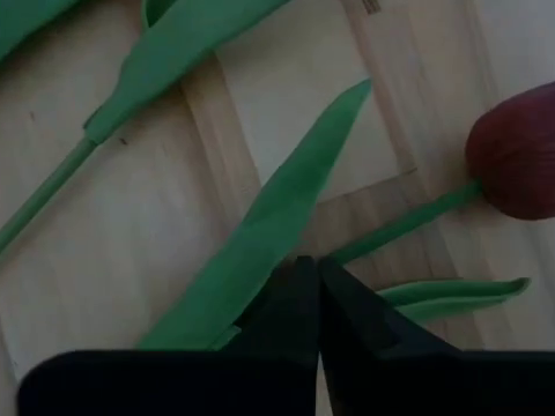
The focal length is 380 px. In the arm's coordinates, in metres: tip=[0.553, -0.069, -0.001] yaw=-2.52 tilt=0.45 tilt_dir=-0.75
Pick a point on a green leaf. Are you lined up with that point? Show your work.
Green leaf: pixel (257, 247)
Where the gripper would land: (318, 273)
Offset right in the picture ≈ -0.018 m
Offset up in the picture ≈ 0.008 m
Picture right, in the arm's axes = (cos(yaw), sin(yaw)) = (cos(-2.52), sin(-2.52)) = (-0.813, -0.582)
Picture up, in the arm's axes = (-sin(yaw), cos(yaw)) = (0.582, -0.813)
Move = offset right × picture right + offset up × picture up = -0.018 × (-0.813, -0.582) + 0.008 × (0.582, -0.813) = (0.019, 0.004) m
Goal = tip + move = (0.553, -0.069) + (0.019, 0.004) = (0.572, -0.065) m
Length of the move = √(0.019² + 0.004²) = 0.019 m
Lined up (within 0.02 m)? 0.019 < 0.02, so yes
